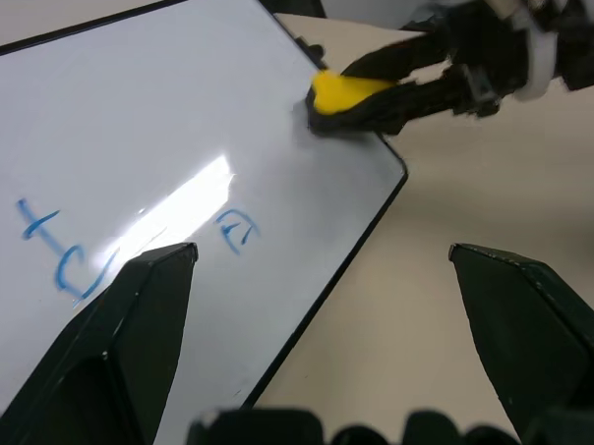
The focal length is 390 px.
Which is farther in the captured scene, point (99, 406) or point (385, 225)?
point (385, 225)

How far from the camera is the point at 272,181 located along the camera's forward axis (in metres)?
0.24

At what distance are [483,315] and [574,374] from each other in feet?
0.09

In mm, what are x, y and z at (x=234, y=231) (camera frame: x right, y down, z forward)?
(-34, 5, 213)

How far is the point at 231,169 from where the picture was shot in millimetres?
226

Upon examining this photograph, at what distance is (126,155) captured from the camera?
193 millimetres

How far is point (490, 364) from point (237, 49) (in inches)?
9.81

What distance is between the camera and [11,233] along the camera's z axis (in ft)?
0.51

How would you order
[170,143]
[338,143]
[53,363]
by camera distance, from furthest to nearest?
[338,143], [170,143], [53,363]

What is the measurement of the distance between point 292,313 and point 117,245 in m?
0.10

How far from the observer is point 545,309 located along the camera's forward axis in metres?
0.07

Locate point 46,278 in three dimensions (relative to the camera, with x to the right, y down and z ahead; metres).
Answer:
(-0.102, 0.023, 0.156)

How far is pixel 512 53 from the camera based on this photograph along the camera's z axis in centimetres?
20.6

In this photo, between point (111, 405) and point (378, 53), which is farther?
point (378, 53)

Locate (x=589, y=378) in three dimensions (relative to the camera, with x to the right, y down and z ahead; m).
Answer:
(0.045, 0.024, 0.059)

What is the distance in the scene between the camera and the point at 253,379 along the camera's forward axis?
192 millimetres

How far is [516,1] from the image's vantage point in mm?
175

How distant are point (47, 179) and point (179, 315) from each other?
4.80 inches

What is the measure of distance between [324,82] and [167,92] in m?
0.10

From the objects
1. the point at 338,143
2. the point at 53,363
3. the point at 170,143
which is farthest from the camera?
the point at 338,143

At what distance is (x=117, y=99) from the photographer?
0.20 m

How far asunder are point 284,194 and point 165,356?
170 mm
